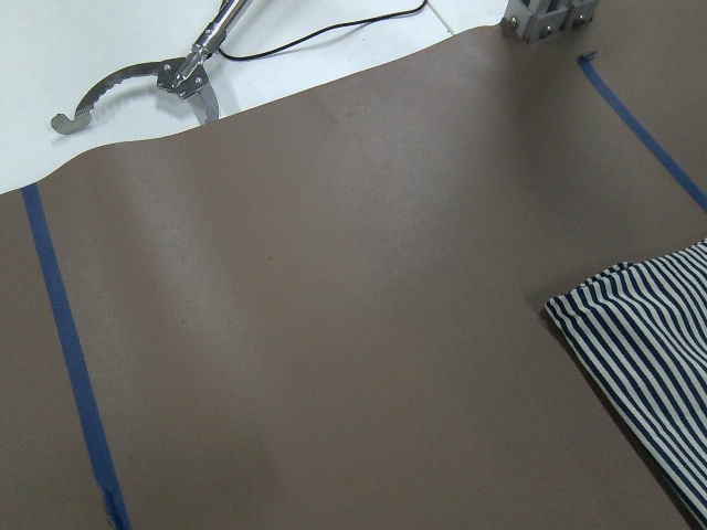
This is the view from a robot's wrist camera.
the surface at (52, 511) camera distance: 251 millimeters
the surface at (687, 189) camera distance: 347 millimeters
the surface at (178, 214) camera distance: 326 millimeters
